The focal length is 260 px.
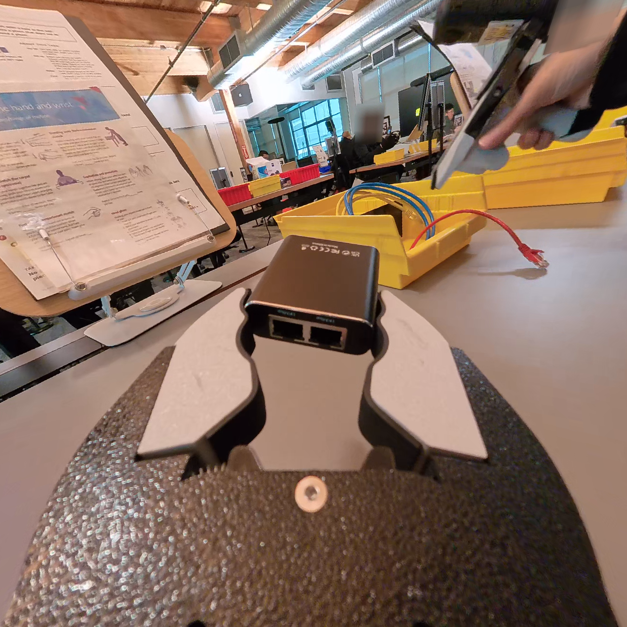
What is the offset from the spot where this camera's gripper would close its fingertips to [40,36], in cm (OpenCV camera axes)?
(-42.4, -42.1, 26.6)

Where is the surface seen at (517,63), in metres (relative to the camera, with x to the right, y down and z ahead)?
(0.193, -0.236, 0.249)

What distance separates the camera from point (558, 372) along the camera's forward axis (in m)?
0.196

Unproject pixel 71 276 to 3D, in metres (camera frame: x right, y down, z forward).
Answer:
(-0.307, -0.047, 0.335)

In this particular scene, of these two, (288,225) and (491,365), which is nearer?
(491,365)

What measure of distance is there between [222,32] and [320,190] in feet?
15.806

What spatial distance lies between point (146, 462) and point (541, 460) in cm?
8.7

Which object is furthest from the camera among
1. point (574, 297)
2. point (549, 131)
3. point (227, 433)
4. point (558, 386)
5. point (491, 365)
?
point (549, 131)

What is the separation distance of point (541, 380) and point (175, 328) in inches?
17.68

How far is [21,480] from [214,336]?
0.287m

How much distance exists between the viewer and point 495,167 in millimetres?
291

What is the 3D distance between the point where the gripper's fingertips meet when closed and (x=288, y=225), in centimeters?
37.0

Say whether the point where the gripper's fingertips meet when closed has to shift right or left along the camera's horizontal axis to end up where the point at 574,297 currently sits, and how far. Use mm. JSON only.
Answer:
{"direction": "right", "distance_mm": 262}

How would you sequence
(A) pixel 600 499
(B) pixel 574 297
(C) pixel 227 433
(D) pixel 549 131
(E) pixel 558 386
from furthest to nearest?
1. (D) pixel 549 131
2. (B) pixel 574 297
3. (E) pixel 558 386
4. (A) pixel 600 499
5. (C) pixel 227 433

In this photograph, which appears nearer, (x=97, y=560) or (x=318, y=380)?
(x=97, y=560)

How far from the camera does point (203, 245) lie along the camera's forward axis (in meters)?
0.437

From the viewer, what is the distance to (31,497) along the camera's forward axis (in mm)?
207

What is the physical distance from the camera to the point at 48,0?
3396 mm

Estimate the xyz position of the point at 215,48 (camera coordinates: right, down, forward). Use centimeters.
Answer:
(-182.8, -492.8, 488.5)

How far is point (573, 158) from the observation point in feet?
1.528

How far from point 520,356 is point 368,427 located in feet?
0.690

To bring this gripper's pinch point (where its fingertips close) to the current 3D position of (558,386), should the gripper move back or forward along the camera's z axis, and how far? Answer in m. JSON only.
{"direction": "forward", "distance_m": 0.043}

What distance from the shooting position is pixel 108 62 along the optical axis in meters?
0.451

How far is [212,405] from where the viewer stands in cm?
6.9

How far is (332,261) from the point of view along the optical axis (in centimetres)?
12.4

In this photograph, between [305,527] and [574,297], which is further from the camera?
[574,297]

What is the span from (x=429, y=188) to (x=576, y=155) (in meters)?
0.266
